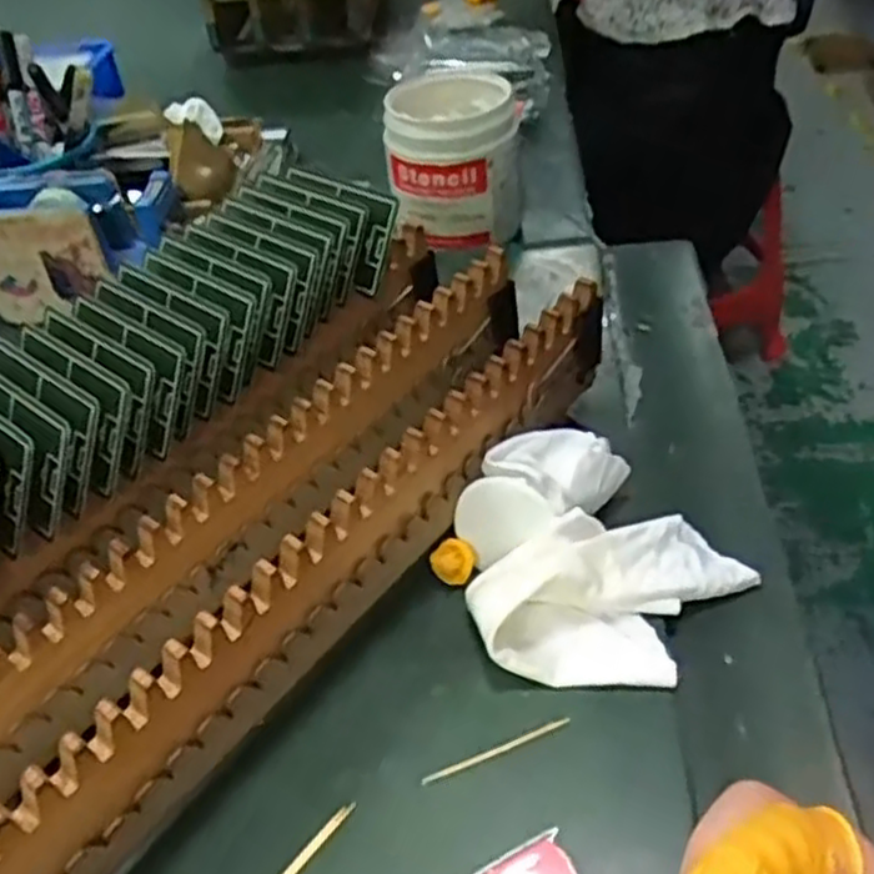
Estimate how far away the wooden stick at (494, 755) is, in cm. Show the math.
Opposite edges: (421, 784), (569, 720)
Physical size ~ 6.4 cm
Apparent size = sqrt((569 - 421)**2 + (784 - 720)**2) = 161 px
Focal length ~ 880 px
Distance = focal length * physical size / apparent size = 880 * 6.4 / 161 = 35.0 cm
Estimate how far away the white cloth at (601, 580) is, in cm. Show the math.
Opposite edges: (460, 497), (676, 686)
Physical size ~ 12.5 cm
Apparent size = sqrt((676 - 460)**2 + (686 - 497)**2) = 287 px
Distance = focal length * physical size / apparent size = 880 * 12.5 / 287 = 38.3 cm
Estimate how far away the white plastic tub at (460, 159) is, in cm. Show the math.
Opposite edges: (451, 69), (451, 249)
Physical size ~ 13.0 cm
Apparent size = 249 - 69 = 180 px
Distance = focal length * physical size / apparent size = 880 * 13.0 / 180 = 63.6 cm
